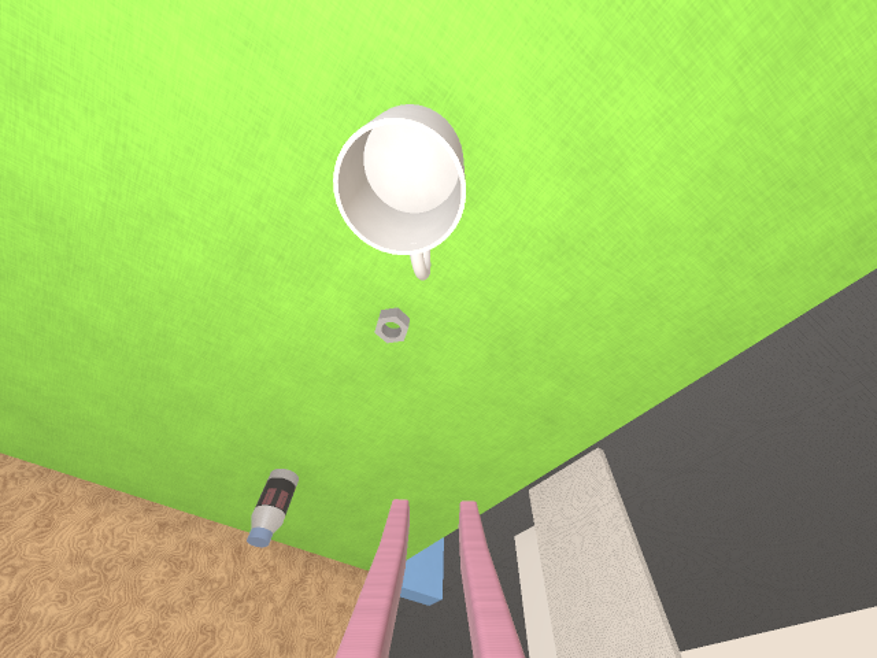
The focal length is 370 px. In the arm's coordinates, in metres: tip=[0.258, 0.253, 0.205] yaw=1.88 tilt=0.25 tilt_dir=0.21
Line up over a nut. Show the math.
Nut: at (391, 332)
Going straight down, the gripper lands at: (447, 240)
Gap right in the image ≈ -0.057 m
Gap up in the image ≈ -0.103 m
Image right, in the arm's axes = (cos(yaw), sin(yaw)) = (cos(1.88), sin(1.88)) = (-0.304, 0.953)
Image up, in the arm's axes = (-sin(yaw), cos(yaw)) = (-0.953, -0.304)
Move = gap right × image right + gap up × image up = -0.057 × (-0.304, 0.953) + (-0.103) × (-0.953, -0.304) = (0.115, -0.023) m
Target = tip + move = (0.258, 0.253) + (0.115, -0.023) = (0.373, 0.230) m
Distance to move = √(0.115² + (-0.023)²) = 0.117 m
Lined up before moving (within 0.02 m)? 0.117 ≥ 0.02, so no
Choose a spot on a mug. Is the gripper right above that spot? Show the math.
Mug: at (402, 183)
Going straight down, the gripper lands at: (447, 240)
Gap right in the image ≈ -0.039 m
Gap up in the image ≈ 0.052 m
Image right, in the arm's axes = (cos(yaw), sin(yaw)) = (cos(1.88), sin(1.88)) = (-0.304, 0.953)
Image up, in the arm's axes = (-sin(yaw), cos(yaw)) = (-0.953, -0.304)
Move = gap right × image right + gap up × image up = -0.039 × (-0.304, 0.953) + 0.052 × (-0.953, -0.304) = (-0.038, -0.053) m
Target = tip + move = (0.258, 0.253) + (-0.038, -0.053) = (0.220, 0.200) m
Distance to move = √((-0.038)² + (-0.053)²) = 0.065 m
Lined up (within 0.02 m)? 0.065 ≥ 0.02, so no
